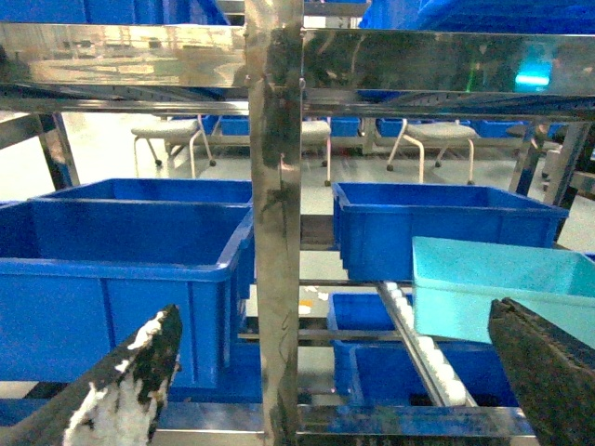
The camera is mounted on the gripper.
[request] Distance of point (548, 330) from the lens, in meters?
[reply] 0.083 meters
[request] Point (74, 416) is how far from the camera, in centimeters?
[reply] 6.3 centimeters
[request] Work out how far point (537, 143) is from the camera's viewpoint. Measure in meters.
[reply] 1.017 meters
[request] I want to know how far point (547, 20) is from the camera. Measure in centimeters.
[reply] 26.3 centimeters
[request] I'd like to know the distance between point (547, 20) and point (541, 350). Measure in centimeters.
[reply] 28.0 centimeters
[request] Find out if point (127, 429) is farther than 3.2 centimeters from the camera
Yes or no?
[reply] yes
